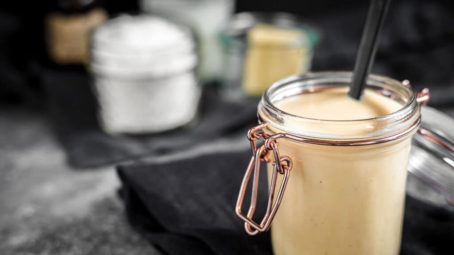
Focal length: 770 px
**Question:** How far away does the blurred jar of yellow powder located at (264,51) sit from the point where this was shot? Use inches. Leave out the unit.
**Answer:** 24.2

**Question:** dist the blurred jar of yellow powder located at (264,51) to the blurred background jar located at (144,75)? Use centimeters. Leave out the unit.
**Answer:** 10.9

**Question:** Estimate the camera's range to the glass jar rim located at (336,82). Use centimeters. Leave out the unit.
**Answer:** 43.1

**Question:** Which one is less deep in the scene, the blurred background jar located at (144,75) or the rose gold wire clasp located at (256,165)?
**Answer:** rose gold wire clasp

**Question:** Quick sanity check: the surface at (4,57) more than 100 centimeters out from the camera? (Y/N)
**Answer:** N

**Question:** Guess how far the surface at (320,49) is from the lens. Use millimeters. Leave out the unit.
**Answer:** 670

